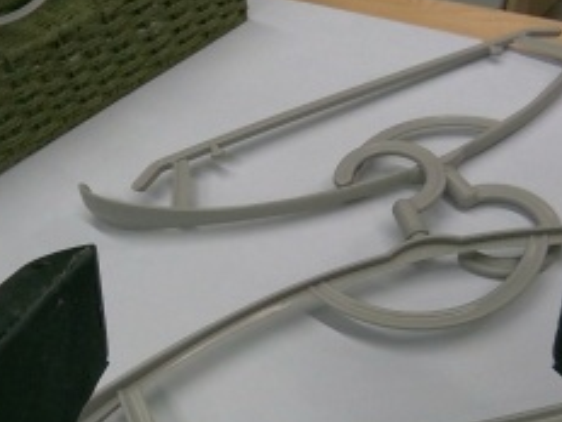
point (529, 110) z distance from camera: 13.7 inches
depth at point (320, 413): 9.0 inches
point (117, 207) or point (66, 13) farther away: point (66, 13)
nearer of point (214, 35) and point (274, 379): point (274, 379)
